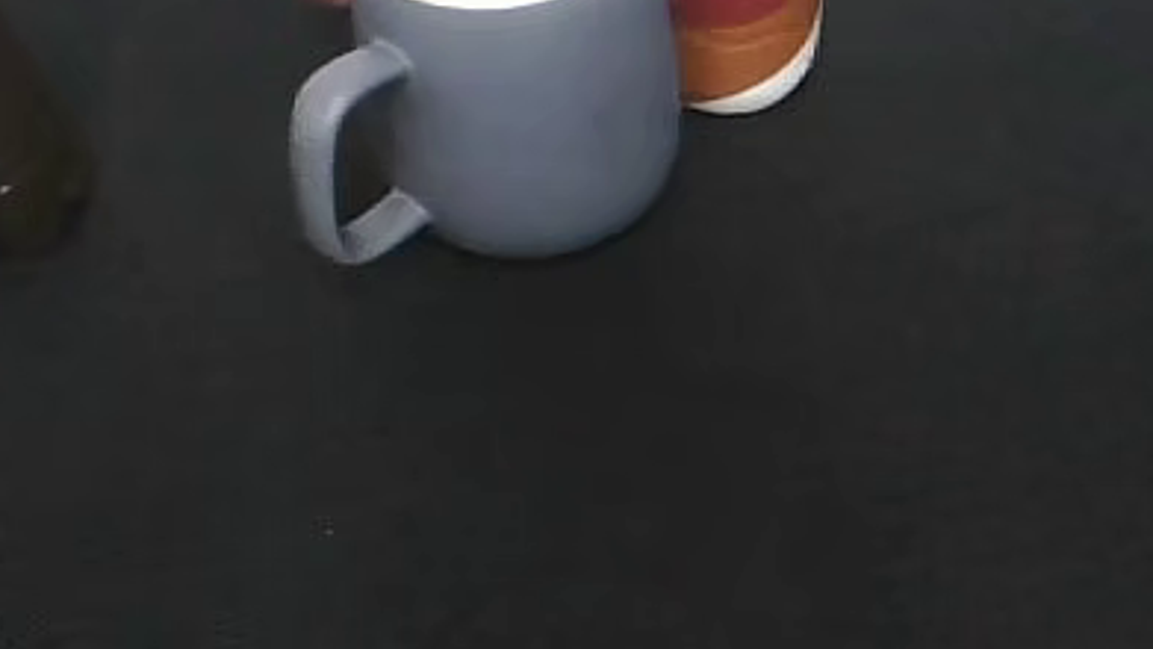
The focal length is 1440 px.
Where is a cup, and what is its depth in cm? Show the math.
Pixel: (514, 48)
Opposite edges: (330, 63), (672, 47)
Size in the image = √((672 - 330)² + (63 - 47)²) = 342 px
Physical size ≈ 8.1 cm
Distance from the camera = focal length · physical size / size in the image = 1440 · 8.1 / 342 = 34.1 cm
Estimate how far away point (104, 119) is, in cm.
39.5
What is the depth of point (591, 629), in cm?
29.7
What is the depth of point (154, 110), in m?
0.397
